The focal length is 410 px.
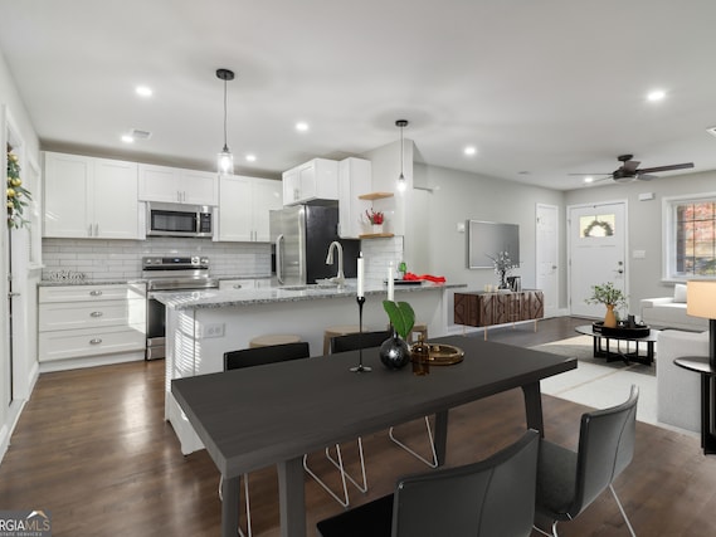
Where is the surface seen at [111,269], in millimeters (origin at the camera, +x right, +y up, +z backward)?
(-3104, -17, -5334)

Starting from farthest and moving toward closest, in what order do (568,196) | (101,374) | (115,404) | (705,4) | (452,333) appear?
(568,196), (452,333), (101,374), (115,404), (705,4)

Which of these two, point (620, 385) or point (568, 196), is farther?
point (568, 196)

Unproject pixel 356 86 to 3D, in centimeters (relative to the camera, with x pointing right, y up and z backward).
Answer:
(-1, 143, -324)

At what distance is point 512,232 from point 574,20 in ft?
16.5

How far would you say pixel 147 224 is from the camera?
5.24m

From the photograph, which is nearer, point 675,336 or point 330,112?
point 675,336

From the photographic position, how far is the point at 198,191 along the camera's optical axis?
5.53m

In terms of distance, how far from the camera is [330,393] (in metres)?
1.37

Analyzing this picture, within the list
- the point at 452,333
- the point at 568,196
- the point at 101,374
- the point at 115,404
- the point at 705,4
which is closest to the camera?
the point at 705,4

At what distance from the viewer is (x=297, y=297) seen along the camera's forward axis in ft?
9.31

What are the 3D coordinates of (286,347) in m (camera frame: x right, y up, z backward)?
(-0.35, -0.39, -2.06)

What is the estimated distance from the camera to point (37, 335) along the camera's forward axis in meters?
4.33

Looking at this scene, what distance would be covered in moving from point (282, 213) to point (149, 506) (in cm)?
377

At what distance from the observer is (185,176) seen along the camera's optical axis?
544 cm

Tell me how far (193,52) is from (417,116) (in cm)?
202

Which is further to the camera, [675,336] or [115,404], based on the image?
[115,404]

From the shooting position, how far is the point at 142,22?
2432mm

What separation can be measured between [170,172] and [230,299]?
339 cm

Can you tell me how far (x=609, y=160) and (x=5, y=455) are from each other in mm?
6823

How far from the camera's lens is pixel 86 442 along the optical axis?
2.72 m

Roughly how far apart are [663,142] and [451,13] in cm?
387

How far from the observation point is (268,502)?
2002mm
